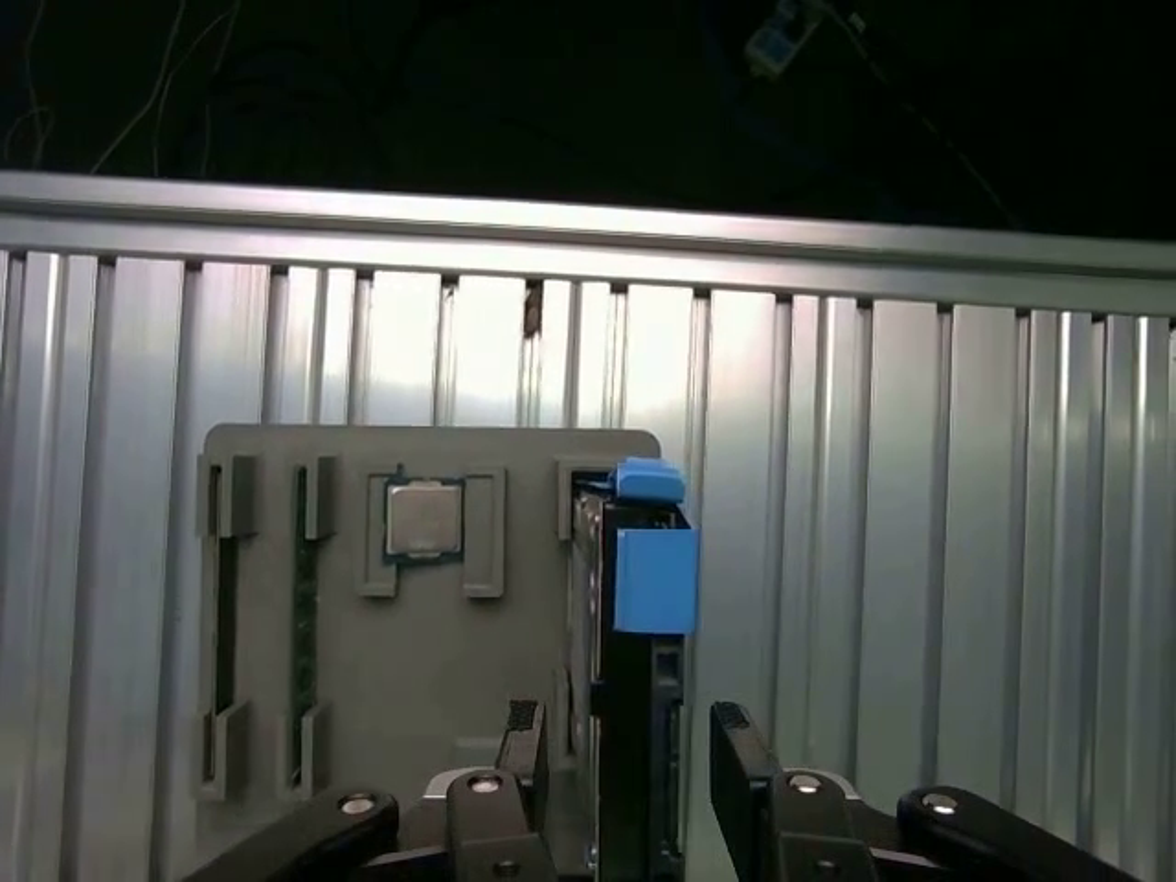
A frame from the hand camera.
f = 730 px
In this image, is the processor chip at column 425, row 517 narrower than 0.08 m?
Yep.
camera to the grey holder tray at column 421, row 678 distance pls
It's 32.9 cm away.
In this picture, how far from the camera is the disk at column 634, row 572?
Roughly 18.1 cm from the viewpoint.
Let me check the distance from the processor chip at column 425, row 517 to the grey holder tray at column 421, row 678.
They're about 7.4 cm apart.
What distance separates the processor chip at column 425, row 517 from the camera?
It's about 32.2 cm away.
